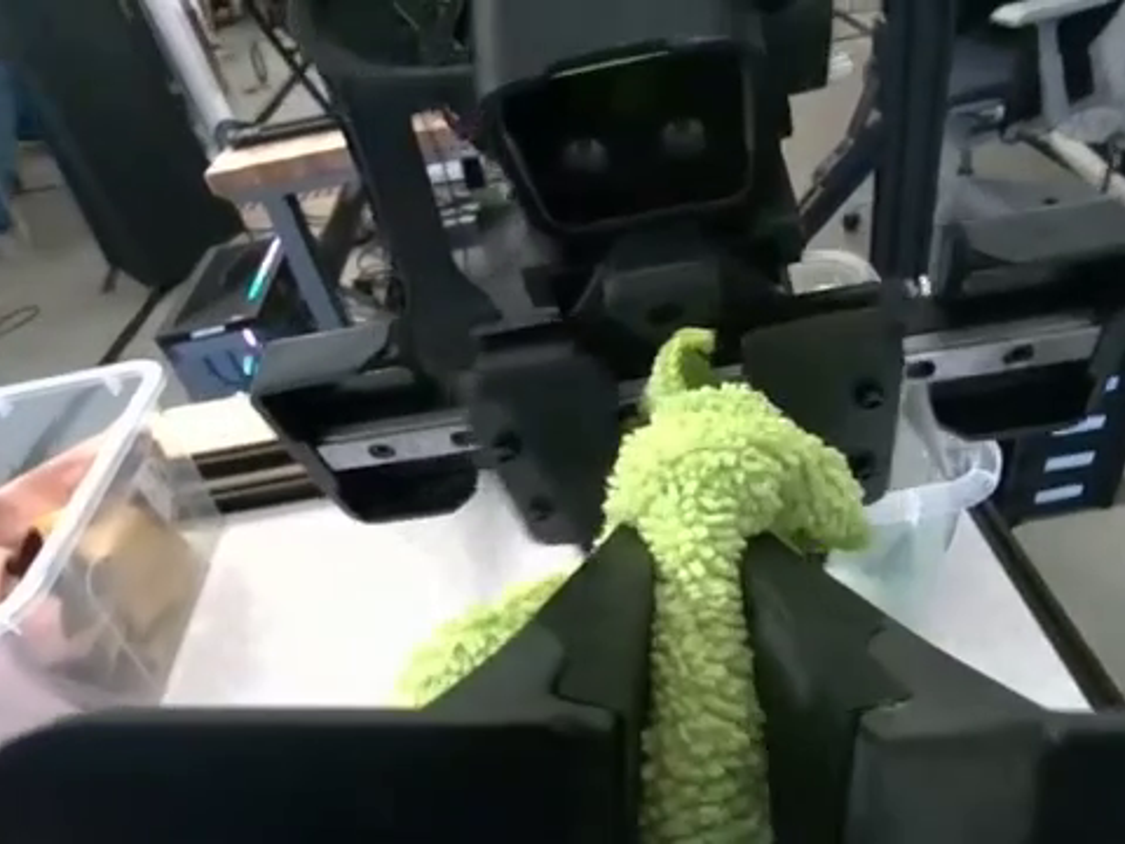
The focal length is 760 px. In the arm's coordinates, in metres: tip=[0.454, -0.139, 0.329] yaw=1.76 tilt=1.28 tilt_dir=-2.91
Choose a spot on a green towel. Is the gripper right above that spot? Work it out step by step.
Green towel: pixel (694, 615)
Spot straight below the gripper: (694, 561)
Offset right in the picture ~ 0.000 m
Offset up in the picture ~ -0.020 m
Picture right, in the arm's axes = (cos(yaw), sin(yaw)) = (cos(1.76), sin(1.76)) = (-0.188, 0.982)
Picture up, in the arm's axes = (-sin(yaw), cos(yaw)) = (-0.982, -0.188)
Move = offset right * picture right + offset up * picture up = 0.000 * (-0.188, 0.982) + (-0.020) * (-0.982, -0.188) = (0.020, 0.004) m
Goal = tip + move = (0.454, -0.139) + (0.020, 0.004) = (0.474, -0.135) m
Length of the move = sqrt(0.020**2 + 0.004**2) = 0.02040 m
Lined up (within 0.02 m)? 0.02040 >= 0.02, so no
